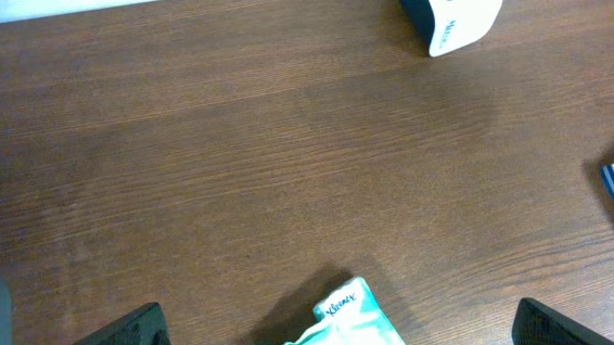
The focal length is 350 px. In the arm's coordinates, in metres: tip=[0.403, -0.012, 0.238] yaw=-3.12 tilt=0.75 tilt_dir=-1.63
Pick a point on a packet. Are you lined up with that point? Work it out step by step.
Packet: pixel (371, 340)
Going straight down, the gripper lands at: (321, 309)
Offset right in the image ≈ 0.042 m
Offset up in the image ≈ -0.025 m
Image right, in the arm's axes = (cos(yaw), sin(yaw)) = (cos(-3.12), sin(-3.12)) = (-1.000, -0.022)
Image up, in the arm's axes = (-sin(yaw), cos(yaw)) = (0.022, -1.000)
Move = offset right × image right + offset up × image up = 0.042 × (-1.000, -0.022) + (-0.025) × (0.022, -1.000) = (-0.043, 0.024) m
Goal = tip + move = (0.403, -0.012) + (-0.043, 0.024) = (0.360, 0.012) m
Distance to move = √((-0.043)² + 0.024²) = 0.049 m
Lined up (within 0.02 m)? 0.049 ≥ 0.02, so no
